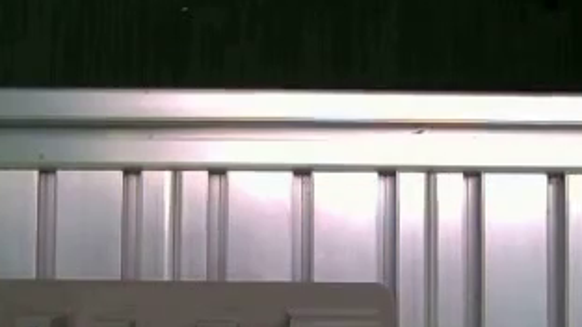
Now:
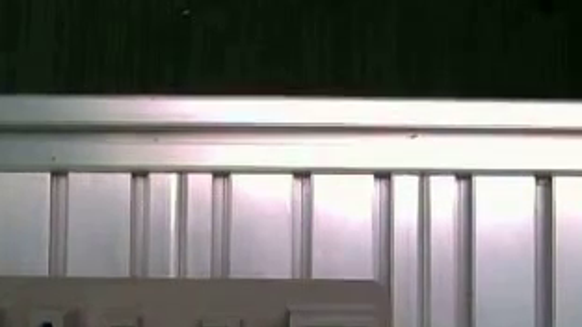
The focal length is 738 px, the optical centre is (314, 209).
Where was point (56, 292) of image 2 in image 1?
[44, 296]
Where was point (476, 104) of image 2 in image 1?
[486, 98]
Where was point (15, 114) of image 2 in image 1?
[1, 108]
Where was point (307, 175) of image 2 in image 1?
[308, 173]
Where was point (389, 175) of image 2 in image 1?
[394, 173]
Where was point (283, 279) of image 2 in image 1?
[283, 282]
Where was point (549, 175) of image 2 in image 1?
[562, 173]
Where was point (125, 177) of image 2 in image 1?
[117, 175]
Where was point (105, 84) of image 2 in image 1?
[102, 82]
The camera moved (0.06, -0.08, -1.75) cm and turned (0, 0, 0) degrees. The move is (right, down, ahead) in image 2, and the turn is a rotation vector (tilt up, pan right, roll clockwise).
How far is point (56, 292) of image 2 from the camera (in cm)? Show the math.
In image 1: (44, 296)
Lens distortion: small
Corrected for the turn = (44, 296) rotated by (0, 0, 0) degrees = (44, 296)
Parallax in x = 44 − 56 = -12 px
Pixels from centre = 44 − 314 = -270 px
Depth = (focal length × move right − pixels from centre × move ahead) ÷ parallax = (738 × 0.06 − (-270) × (-1.75)) ÷ (-12) = (44.28 − 472.5) ÷ (-12) = -428.22 ÷ (-12) = 35.7 cm
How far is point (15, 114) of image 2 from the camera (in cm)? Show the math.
In image 1: (1, 108)
Lens distortion: small
Corrected for the turn = (1, 108) rotated by (0, 0, 0) degrees = (1, 108)
Parallax in x = 1 − 15 = -14 px
Pixels from centre = 1 − 314 = -313 px
Depth = (focal length × move right − pixels from centre × move ahead) ÷ parallax = (738 × 0.06 − (-313) × (-1.75)) ÷ (-14) = (44.28 − 547.75) ÷ (-14) = -503.47 ÷ (-14) = 36.0 cm
